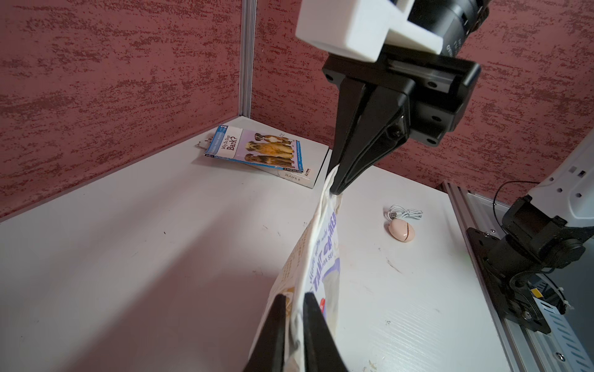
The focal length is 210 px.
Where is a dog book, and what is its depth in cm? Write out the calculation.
Position in the image: (240, 145)
Edge pixels: (212, 139), (301, 157)
Size in pixels = √((301 − 212)² + (157 − 139)²) = 91 px
Physical size ≈ 22.7 cm
Depth = focal length × physical size ÷ size in pixels = 210 × 22.7 ÷ 91 = 52.4 cm
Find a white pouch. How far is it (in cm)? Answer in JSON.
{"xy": [310, 273], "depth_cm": 10.1}
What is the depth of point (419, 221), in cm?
48.3
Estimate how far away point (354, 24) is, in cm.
9.0
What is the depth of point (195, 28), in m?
0.509
